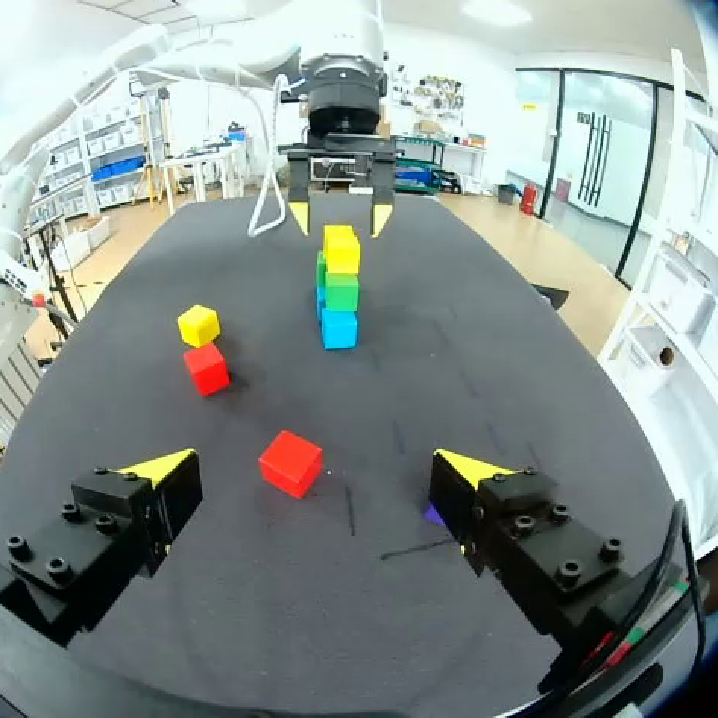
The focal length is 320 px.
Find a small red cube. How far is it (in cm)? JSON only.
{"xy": [204, 362], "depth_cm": 25.4}
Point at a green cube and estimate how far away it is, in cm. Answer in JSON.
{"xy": [342, 286], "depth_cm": 29.4}
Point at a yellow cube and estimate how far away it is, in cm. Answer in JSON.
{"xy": [201, 322], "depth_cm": 29.8}
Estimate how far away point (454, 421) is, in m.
0.247
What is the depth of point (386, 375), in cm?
28.8
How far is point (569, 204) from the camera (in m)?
2.981
